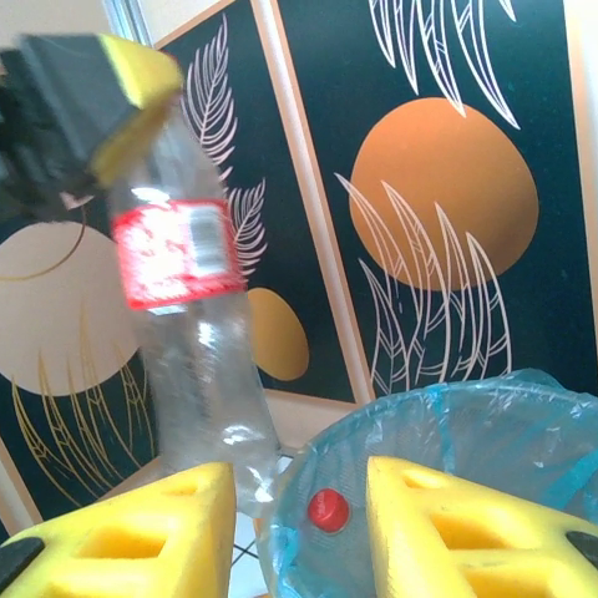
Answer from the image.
sensor-to-stiff red cap distance = 15 in.
Distance (the stiff red cap at pixel x=328, y=510, the light-blue bag at pixel x=535, y=441) = 7 in.
the light-blue bag camera range = 16 in.
